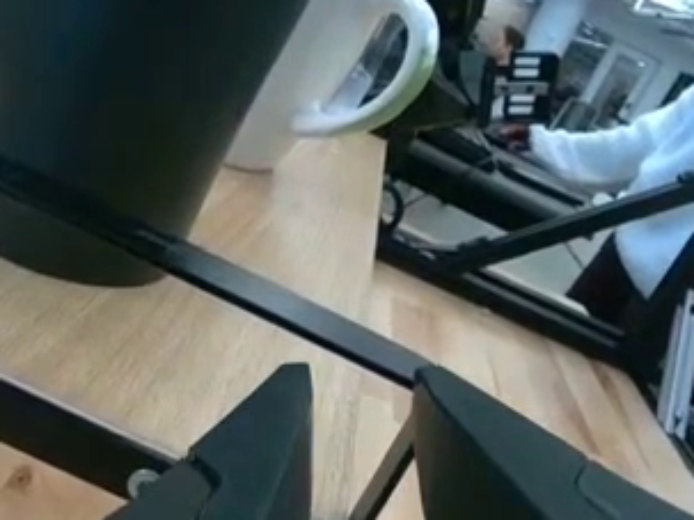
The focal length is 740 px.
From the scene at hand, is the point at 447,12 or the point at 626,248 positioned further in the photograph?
the point at 626,248

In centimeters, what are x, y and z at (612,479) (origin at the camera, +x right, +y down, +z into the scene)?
(2.5, 2.1, 7.1)

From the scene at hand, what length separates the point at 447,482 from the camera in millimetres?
86

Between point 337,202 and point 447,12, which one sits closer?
point 337,202

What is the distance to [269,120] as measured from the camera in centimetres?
29.9

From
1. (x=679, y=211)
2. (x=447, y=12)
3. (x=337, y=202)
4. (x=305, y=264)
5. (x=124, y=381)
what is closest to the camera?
(x=124, y=381)

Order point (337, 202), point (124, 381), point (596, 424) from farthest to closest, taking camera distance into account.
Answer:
1. point (596, 424)
2. point (337, 202)
3. point (124, 381)

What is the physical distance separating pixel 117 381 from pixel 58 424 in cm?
1.6

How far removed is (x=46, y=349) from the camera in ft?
0.47

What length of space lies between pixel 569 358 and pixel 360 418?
2.239ft

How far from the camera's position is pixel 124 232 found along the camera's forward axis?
0.17 m

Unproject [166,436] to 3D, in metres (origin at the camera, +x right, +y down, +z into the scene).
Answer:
(-0.034, 0.033, 0.137)

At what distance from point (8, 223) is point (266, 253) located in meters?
0.10

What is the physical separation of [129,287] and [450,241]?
0.79 metres

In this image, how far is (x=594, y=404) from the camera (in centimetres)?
72.3

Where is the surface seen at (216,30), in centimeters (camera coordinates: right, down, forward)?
(-2.9, -5.0, 16.0)

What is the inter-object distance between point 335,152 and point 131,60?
0.837ft

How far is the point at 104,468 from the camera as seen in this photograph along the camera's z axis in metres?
0.13

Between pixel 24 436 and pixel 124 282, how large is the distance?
0.05 metres

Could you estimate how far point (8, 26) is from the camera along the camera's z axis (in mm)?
157

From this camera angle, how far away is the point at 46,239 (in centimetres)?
16.3

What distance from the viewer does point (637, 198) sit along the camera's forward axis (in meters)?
0.84
